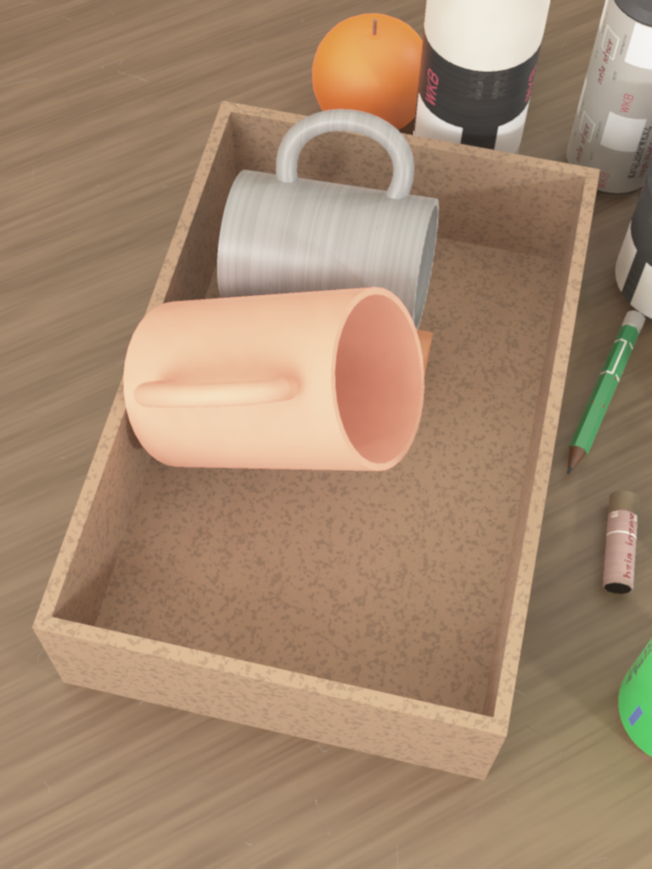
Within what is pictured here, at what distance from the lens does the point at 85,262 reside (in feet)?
2.320

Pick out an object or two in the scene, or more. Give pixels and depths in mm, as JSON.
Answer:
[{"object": "battery", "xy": [621, 542], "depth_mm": 613}, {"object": "pencil", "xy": [604, 388], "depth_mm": 660}]

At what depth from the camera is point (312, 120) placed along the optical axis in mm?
584

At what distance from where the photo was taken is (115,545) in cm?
60.9

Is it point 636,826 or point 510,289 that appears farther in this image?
point 510,289

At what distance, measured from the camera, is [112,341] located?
68.2cm

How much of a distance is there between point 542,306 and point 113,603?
0.922ft

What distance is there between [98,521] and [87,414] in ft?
0.347

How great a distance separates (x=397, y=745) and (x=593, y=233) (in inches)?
12.76

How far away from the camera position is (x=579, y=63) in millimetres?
782

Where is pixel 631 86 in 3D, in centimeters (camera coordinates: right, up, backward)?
(15.8, 18.1, -65.5)

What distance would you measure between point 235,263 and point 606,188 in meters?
0.251

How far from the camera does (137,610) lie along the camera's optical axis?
0.606 meters

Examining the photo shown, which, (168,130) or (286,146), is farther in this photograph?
(168,130)

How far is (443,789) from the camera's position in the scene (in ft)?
1.869

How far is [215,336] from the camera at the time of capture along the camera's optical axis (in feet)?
1.814

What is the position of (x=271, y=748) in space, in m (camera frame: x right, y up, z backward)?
(-0.025, -0.144, -0.578)

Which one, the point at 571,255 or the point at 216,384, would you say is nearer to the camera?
the point at 216,384
